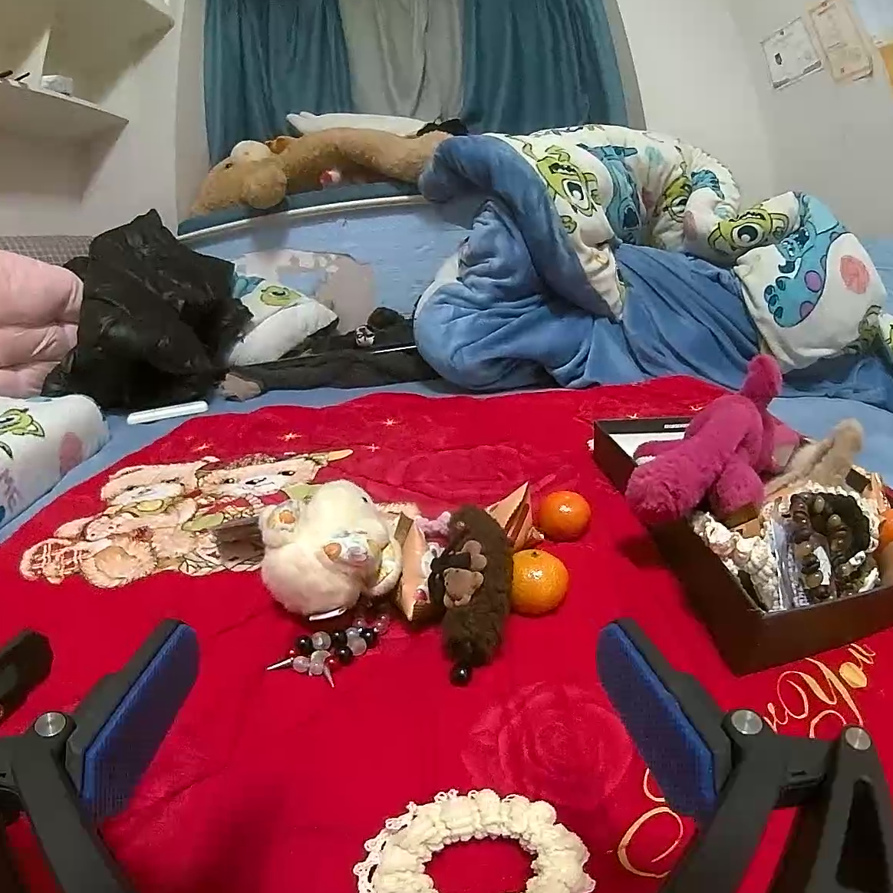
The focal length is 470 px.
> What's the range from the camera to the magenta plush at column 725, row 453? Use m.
Maybe 0.240m.
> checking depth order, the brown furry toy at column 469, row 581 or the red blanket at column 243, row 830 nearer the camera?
Closer: the red blanket
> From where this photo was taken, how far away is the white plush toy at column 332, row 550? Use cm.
Looks like 22.8cm.
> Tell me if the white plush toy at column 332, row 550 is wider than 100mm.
No
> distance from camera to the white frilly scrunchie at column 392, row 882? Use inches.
That's 4.3in.
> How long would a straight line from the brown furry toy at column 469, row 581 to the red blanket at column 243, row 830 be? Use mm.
Approximately 150mm.
